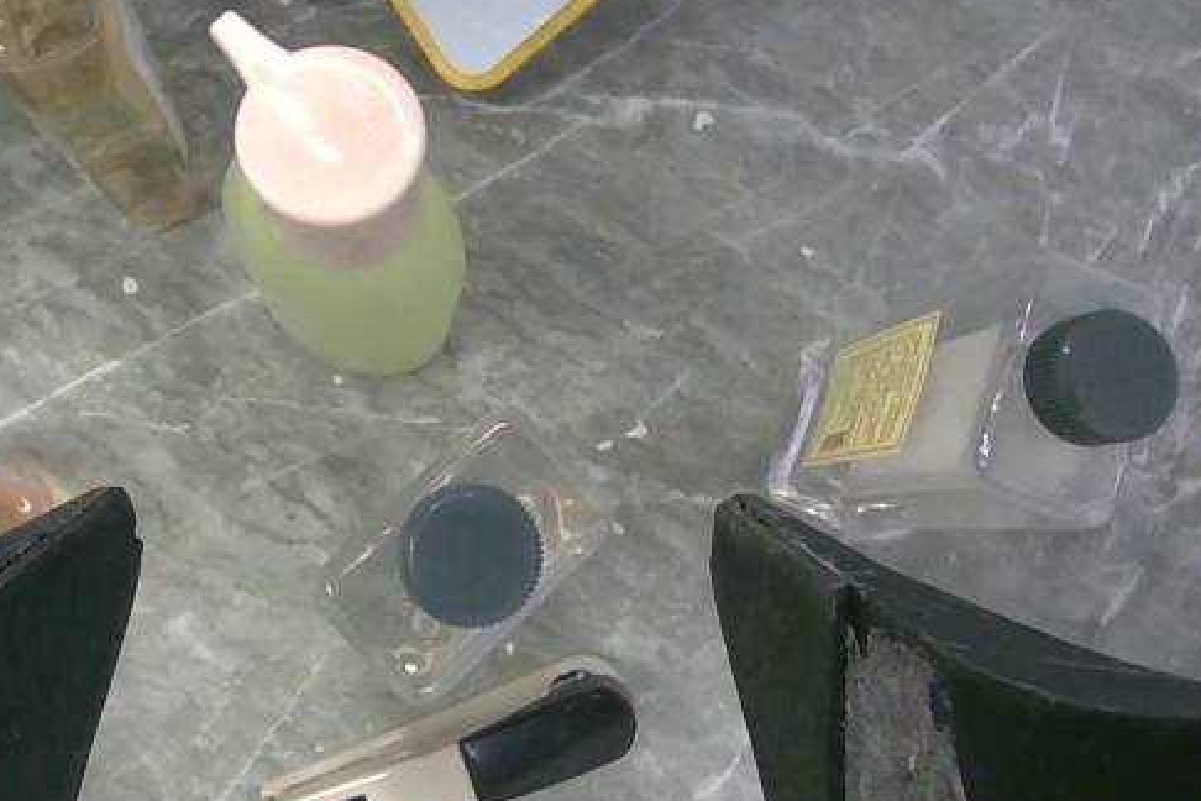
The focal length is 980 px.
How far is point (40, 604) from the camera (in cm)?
11.2
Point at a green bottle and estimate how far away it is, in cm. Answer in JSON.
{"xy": [339, 218], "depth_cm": 24.1}
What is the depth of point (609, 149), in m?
0.441
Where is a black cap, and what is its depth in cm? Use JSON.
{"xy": [1098, 372], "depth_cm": 25.4}
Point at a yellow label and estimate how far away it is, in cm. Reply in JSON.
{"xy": [878, 374], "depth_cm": 34.3}
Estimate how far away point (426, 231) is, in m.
0.291
